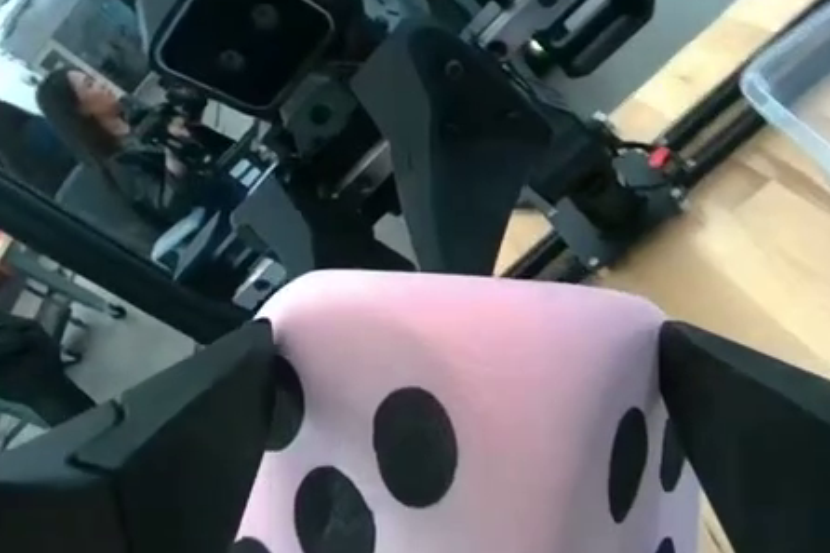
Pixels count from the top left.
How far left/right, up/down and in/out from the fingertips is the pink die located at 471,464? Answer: The fingertips need to go 0.1 in to the left, 0.3 in down and 0.9 in back.
